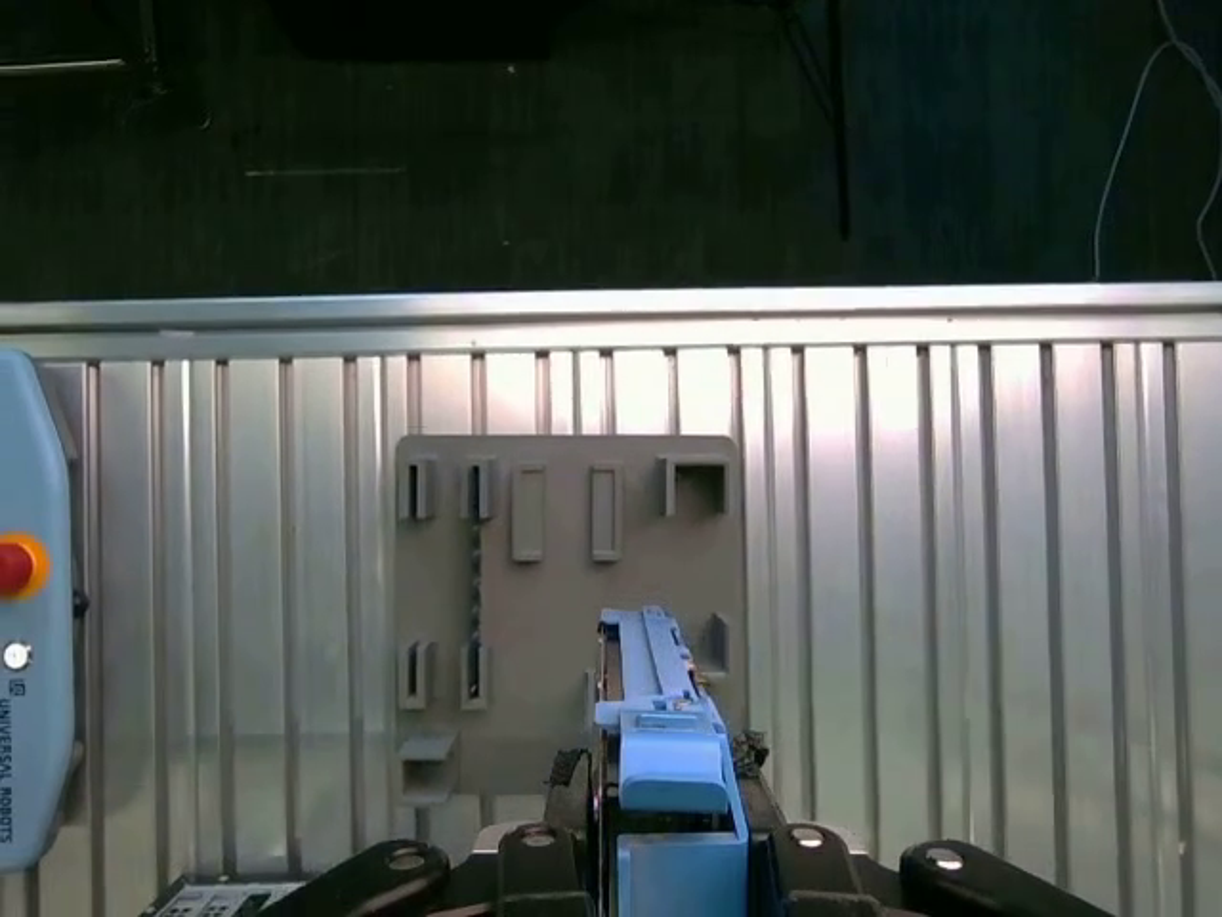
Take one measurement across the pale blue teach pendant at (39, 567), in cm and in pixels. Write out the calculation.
Actual size ≈ 27.2 cm
Opposite edges: (39, 375), (39, 860)
Apparent size = 860 - 375 = 485 px
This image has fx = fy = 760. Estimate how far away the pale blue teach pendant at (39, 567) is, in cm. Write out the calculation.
Depth = focal length · actual size / apparent size = 760 · 27.2 / 485 = 42.6 cm
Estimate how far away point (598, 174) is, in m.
1.29
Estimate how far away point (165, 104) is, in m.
1.27
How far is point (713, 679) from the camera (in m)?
0.42
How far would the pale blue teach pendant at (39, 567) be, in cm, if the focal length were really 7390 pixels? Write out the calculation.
Depth = focal length · actual size / apparent size = 7390 · 27.2 / 485 = 414.4 cm
